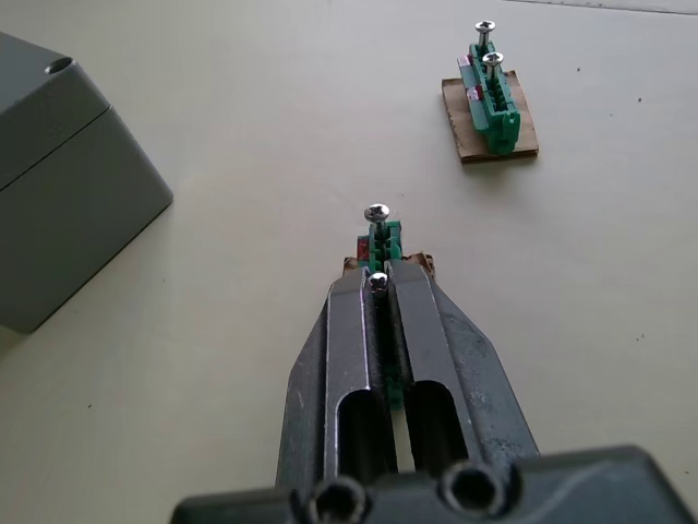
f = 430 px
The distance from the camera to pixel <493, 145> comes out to 0.145 m.
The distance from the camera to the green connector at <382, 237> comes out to 0.116 m.
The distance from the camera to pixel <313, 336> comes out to 0.077 m.
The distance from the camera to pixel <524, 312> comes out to 0.115 m.
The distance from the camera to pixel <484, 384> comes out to 0.063 m.
